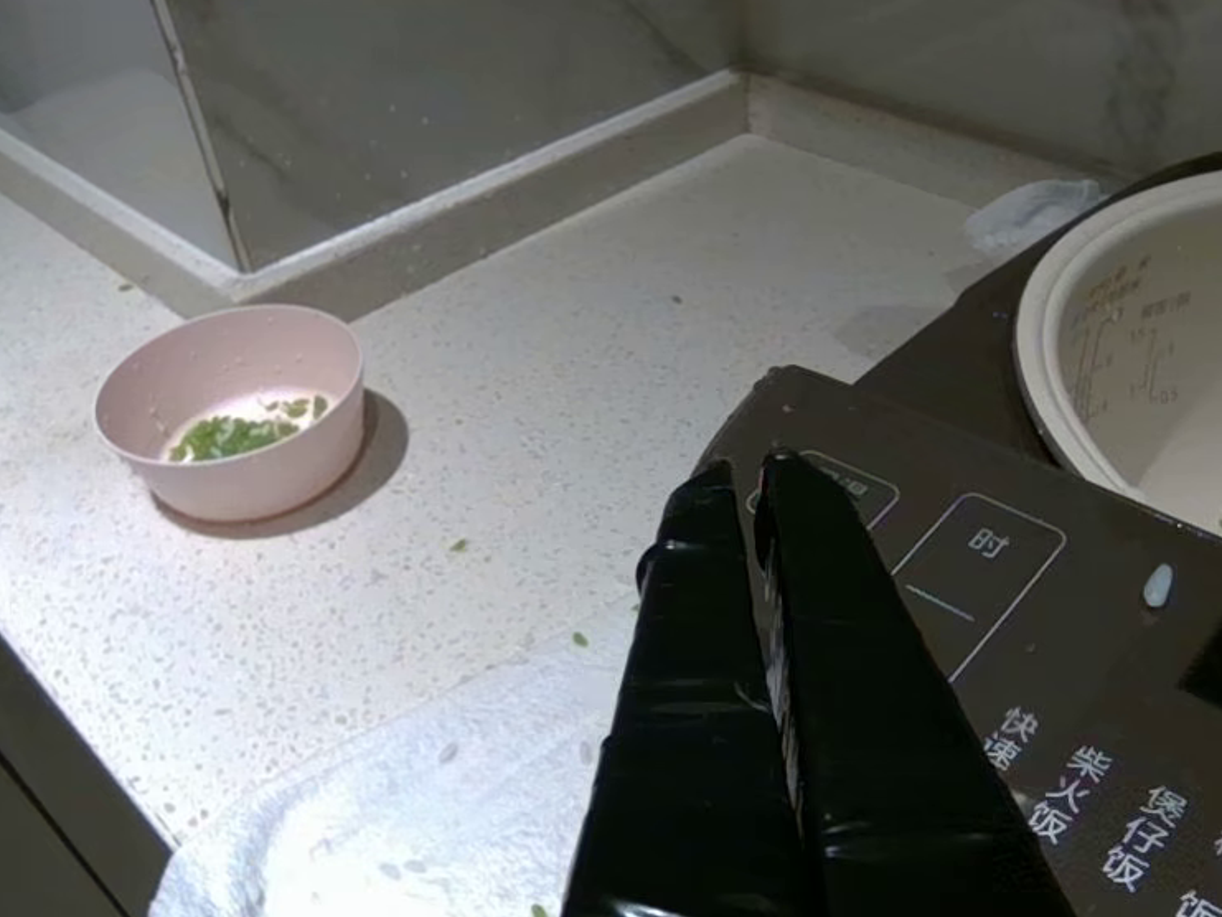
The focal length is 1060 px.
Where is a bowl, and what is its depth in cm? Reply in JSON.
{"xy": [254, 357], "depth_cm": 52.3}
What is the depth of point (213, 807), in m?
0.368
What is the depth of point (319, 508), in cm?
48.1
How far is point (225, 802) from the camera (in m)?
0.368
